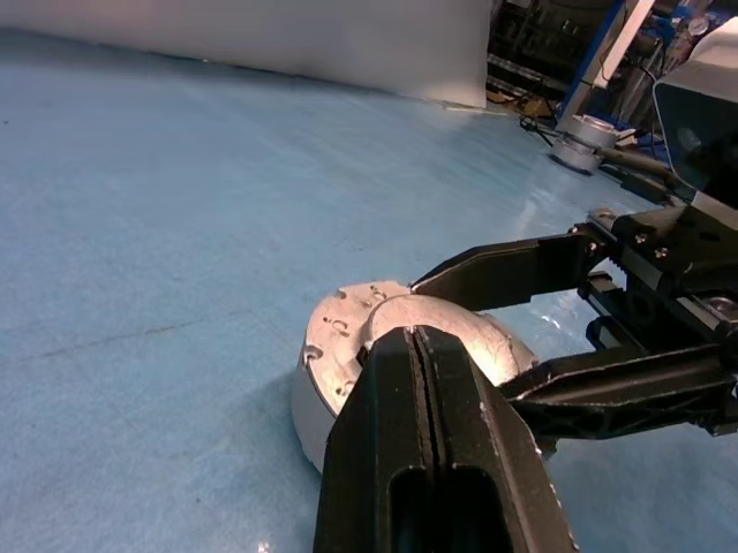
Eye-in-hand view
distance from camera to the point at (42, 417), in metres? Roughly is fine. 0.13
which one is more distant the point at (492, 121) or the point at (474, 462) point at (492, 121)
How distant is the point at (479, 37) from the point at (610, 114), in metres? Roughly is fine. 0.40
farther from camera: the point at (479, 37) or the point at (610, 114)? point at (610, 114)
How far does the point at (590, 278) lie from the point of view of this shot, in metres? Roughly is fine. 0.17
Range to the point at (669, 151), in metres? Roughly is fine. 0.15
